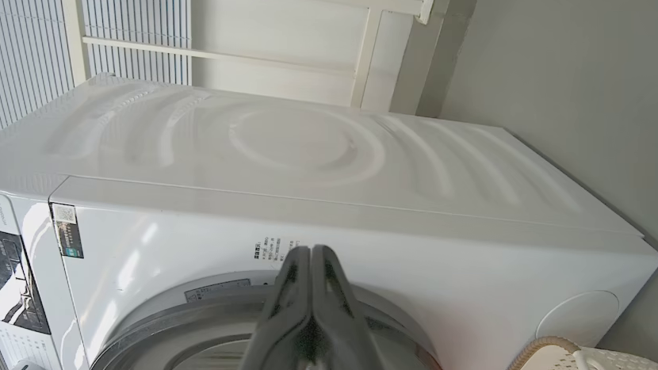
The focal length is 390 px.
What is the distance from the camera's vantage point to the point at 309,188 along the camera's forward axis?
18.08 inches

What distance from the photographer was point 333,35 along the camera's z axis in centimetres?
116.1

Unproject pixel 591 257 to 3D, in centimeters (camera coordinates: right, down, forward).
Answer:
(28.6, 7.9, 44.2)

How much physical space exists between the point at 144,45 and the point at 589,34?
42.69 inches

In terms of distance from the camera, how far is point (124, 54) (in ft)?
3.761

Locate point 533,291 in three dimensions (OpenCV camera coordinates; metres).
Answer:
(0.235, 0.124, 0.462)

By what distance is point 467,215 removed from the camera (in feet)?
1.517

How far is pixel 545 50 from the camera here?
74.4cm

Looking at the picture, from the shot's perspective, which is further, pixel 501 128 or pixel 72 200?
pixel 501 128

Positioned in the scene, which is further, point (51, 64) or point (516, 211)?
point (51, 64)

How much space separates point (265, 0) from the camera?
110.5 cm

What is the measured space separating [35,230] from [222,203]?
19.8cm

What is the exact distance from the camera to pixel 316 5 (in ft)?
3.679

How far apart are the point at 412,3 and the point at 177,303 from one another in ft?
3.392

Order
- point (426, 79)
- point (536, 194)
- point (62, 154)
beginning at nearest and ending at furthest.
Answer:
point (62, 154)
point (536, 194)
point (426, 79)

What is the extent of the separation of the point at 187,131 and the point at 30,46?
0.964 metres

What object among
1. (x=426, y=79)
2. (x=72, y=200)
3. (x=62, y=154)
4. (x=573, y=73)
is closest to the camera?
(x=72, y=200)

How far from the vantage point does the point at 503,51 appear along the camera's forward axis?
87.4 cm

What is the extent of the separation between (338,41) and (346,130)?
62.1 cm

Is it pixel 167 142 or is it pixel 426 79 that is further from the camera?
pixel 426 79

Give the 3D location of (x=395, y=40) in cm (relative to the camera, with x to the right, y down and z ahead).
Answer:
(19.6, -43.1, 118.7)

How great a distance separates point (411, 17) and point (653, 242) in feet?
2.909

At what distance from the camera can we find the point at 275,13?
1.122 meters
